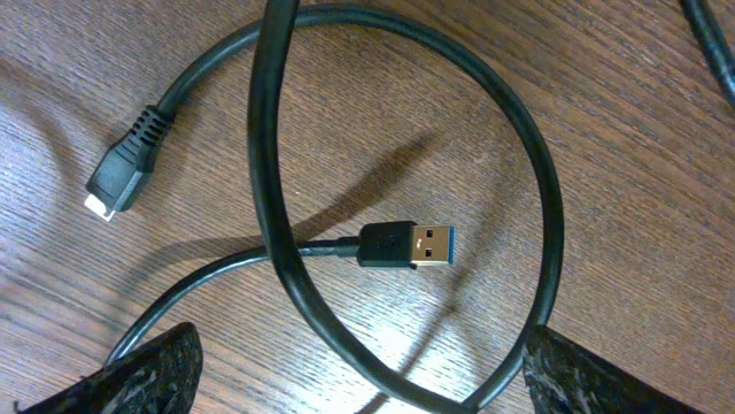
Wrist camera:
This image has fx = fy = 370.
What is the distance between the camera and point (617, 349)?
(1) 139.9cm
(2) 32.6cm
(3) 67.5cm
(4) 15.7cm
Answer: 4
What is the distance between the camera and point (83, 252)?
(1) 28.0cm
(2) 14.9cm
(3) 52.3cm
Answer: 2
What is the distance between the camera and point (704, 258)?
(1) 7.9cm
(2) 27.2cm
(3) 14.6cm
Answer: 3
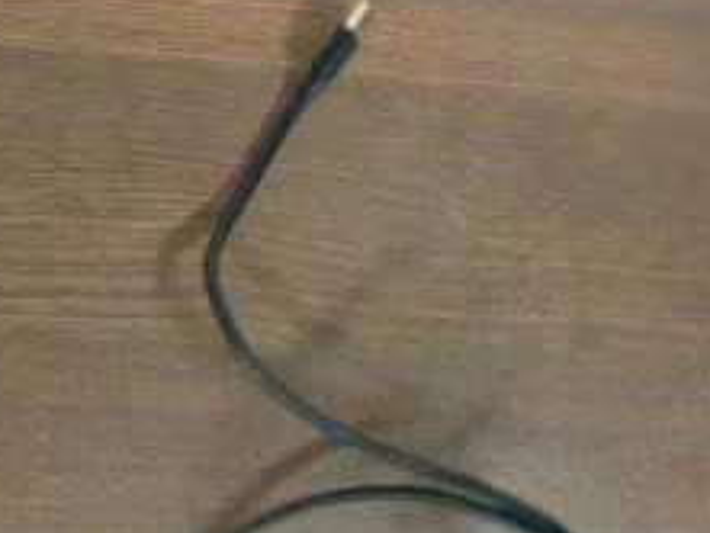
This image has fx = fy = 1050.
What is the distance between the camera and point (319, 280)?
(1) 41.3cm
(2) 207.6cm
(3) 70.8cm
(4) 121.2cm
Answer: 1
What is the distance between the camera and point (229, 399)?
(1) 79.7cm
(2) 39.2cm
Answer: 2
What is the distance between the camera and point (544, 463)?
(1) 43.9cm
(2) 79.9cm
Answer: 1
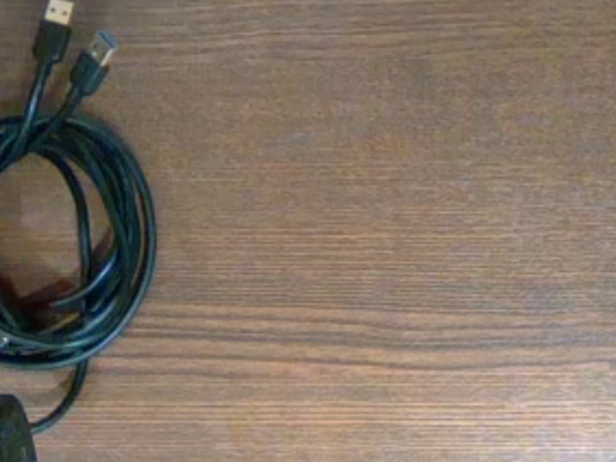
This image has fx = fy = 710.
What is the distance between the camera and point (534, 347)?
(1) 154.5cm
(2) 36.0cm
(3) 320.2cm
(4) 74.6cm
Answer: 2
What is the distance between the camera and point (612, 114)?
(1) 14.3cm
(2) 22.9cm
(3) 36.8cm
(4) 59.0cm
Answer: 3
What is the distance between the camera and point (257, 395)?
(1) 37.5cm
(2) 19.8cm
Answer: 1
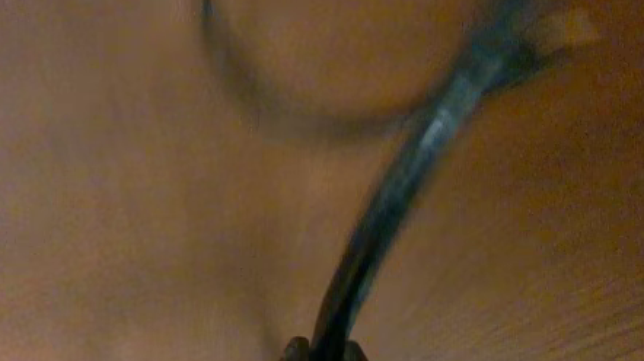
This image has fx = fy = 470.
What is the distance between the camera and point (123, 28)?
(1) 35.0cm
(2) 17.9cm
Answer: 2
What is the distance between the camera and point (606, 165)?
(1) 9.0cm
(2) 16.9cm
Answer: 2
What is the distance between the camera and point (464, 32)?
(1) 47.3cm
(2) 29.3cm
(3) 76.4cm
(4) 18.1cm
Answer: 4
